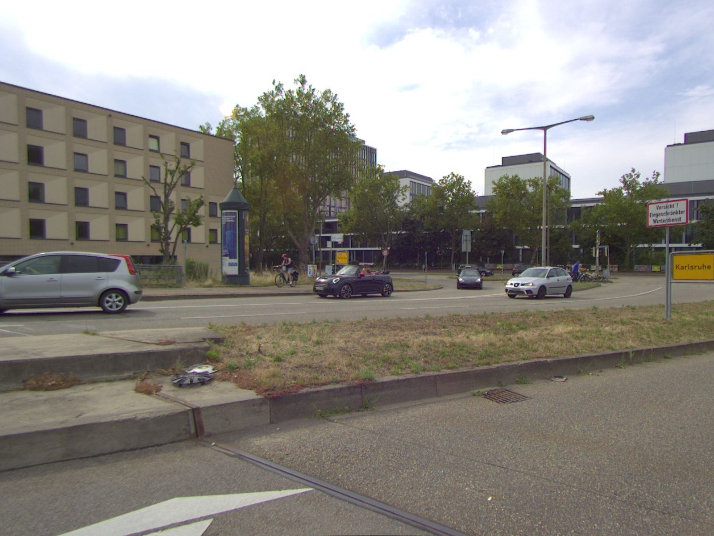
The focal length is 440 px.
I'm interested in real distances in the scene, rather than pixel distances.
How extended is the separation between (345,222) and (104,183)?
130 ft

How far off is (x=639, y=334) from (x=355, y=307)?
21.8 ft

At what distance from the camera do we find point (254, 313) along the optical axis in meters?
10.3

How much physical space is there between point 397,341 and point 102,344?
3.74 meters

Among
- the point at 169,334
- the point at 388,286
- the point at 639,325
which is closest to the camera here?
the point at 169,334

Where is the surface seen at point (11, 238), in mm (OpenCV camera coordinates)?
(-26112, -2163, 34596)

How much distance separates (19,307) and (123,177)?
34.0m

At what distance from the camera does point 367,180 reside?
71.1 m

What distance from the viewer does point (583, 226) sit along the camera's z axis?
57372mm

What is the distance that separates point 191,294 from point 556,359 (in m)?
14.6

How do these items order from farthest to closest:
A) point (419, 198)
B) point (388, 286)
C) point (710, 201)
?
point (419, 198) > point (710, 201) > point (388, 286)

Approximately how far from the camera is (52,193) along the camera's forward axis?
120 ft

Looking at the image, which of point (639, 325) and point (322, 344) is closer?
point (322, 344)

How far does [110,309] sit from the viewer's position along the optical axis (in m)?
11.5

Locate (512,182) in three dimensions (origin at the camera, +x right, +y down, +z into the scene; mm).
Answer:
(21729, -11394, 60243)

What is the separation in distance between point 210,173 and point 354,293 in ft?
113

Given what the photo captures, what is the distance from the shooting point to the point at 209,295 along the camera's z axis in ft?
54.9

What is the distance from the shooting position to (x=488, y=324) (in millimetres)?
7990

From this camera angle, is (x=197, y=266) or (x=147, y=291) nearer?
(x=147, y=291)

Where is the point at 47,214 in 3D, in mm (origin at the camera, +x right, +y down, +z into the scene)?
(-24673, -4146, 36409)

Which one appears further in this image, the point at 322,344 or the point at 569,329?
the point at 569,329

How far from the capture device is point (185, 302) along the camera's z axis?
13.9m

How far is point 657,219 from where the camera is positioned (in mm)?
10770
